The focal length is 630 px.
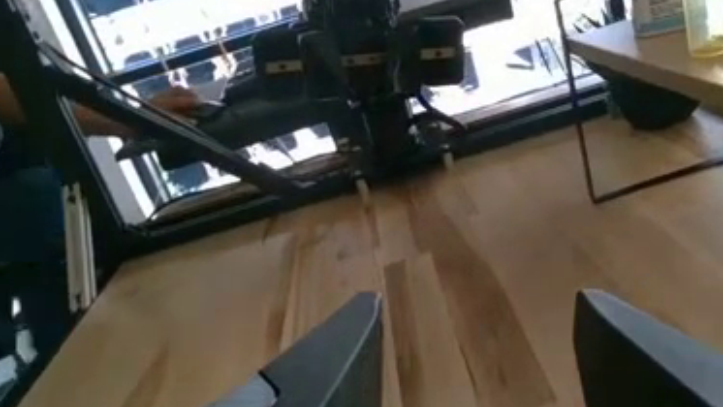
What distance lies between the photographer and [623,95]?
0.665 metres

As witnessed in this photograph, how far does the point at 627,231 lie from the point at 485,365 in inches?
7.17

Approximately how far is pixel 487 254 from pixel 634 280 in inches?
5.25

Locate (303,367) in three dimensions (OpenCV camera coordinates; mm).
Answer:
(-7, 20, 76)

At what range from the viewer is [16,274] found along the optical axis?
33.04 inches

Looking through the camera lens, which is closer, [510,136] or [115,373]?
[115,373]

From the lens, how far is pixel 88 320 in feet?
2.176

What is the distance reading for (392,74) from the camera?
0.603m

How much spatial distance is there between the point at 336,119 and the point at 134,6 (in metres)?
2.893

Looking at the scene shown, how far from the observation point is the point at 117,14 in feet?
10.959

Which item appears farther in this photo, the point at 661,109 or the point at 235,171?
the point at 235,171

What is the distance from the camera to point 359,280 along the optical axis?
1.820ft

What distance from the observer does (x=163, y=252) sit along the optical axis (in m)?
0.779

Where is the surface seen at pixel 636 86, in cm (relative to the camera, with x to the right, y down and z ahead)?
(29.4, -12.5, 64.5)

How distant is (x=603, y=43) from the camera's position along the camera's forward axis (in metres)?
0.443

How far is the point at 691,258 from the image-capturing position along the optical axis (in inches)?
16.74

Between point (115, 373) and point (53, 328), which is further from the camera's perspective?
point (53, 328)

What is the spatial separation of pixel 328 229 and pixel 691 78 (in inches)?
17.11

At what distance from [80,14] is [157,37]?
0.381 meters

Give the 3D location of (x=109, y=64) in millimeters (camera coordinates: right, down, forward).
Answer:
(-1295, -719, 3421)

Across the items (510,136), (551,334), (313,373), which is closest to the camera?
(313,373)

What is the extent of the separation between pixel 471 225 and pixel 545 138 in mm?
217

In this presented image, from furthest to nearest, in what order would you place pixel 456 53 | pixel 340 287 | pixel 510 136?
pixel 510 136
pixel 456 53
pixel 340 287
